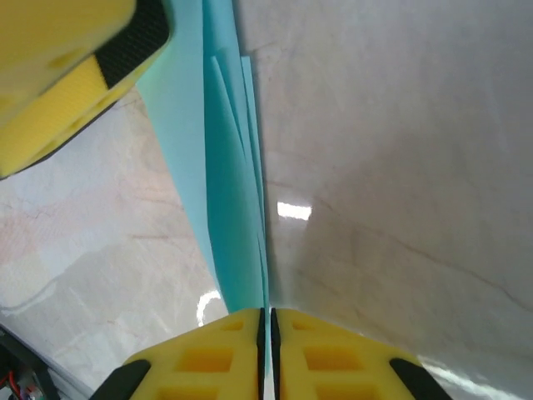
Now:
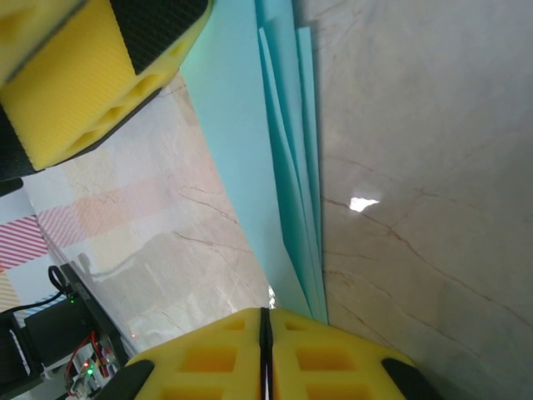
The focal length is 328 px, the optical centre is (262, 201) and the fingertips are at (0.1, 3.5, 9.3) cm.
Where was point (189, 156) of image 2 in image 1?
[143, 159]
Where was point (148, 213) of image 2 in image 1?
[94, 221]
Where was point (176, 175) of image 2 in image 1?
[129, 178]
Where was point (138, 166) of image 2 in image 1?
[84, 175]
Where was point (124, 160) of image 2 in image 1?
[66, 171]
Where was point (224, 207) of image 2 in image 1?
[179, 203]
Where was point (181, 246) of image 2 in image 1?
[134, 247]
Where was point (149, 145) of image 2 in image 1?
[99, 153]
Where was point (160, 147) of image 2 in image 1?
[111, 154]
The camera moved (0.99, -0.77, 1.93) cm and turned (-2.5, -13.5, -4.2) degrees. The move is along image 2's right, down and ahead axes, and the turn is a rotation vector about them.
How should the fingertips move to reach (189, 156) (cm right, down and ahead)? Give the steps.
Same point in image 1: (143, 159)
Lens distortion: small
Corrected for the turn = (143, 159) rotated by (2.5, 13.5, 4.2) degrees = (228, 141)
Disparity in x = 228 - 189 = 39 px
Pixels from centre = 228 - 262 = -34 px
Depth = (focal length * move right - pixels from centre * move ahead) / disparity = (328 * 0.99 - (-34) * 1.93) / 39 = (324.72 - (-65.62)) / 39 = 390.34 / 39 = 10.0 cm
Right of the camera = (x - centre x) * depth / focal length = (189 - 262) * 10.0 / 328 = -2.2 cm
Down from the camera = (y - centre y) * depth / focal length = (156 - 201) * 10.0 / 328 = -1.4 cm
Offset = (right, down, depth) - fingertips = (-2.2, -1.4, 10.0) - (0.1, 3.5, 9.3) = (-2.3, -4.9, 0.7) cm
Between the fingers? no
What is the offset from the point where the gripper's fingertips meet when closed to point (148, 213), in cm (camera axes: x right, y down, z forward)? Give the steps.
Same point in image 1: (94, 221)
Lens distortion: small
Corrected for the turn = (94, 221) rotated by (2.5, 13.5, 4.2) degrees = (182, 197)
Disparity in x = 182 - 148 = 34 px
Pixels from centre = 182 - 262 = -80 px
Depth = (focal length * move right - pixels from centre * move ahead) / disparity = (328 * 0.99 - (-80) * 1.93) / 34 = (324.72 - (-154.4)) / 34 = 479.12 / 34 = 14.1 cm
Right of the camera = (x - centre x) * depth / focal length = (148 - 262) * 14.1 / 328 = -4.9 cm
Down from the camera = (y - centre y) * depth / focal length = (213 - 201) * 14.1 / 328 = 0.5 cm
Offset = (right, down, depth) - fingertips = (-4.9, 0.5, 14.1) - (0.1, 3.5, 9.3) = (-5.0, -3.0, 4.8) cm
Between the fingers? no
